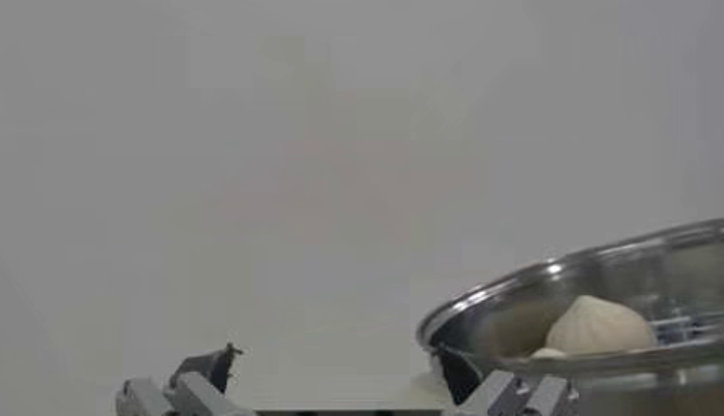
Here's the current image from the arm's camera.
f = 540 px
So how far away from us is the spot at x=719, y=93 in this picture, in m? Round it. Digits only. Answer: 0.78
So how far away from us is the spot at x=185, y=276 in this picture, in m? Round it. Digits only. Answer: 0.64
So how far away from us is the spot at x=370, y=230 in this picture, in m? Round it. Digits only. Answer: 0.69
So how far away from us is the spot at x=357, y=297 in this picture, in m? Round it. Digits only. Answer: 0.68
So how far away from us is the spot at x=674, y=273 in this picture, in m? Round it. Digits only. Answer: 0.44
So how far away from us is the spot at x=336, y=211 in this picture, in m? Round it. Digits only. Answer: 0.68
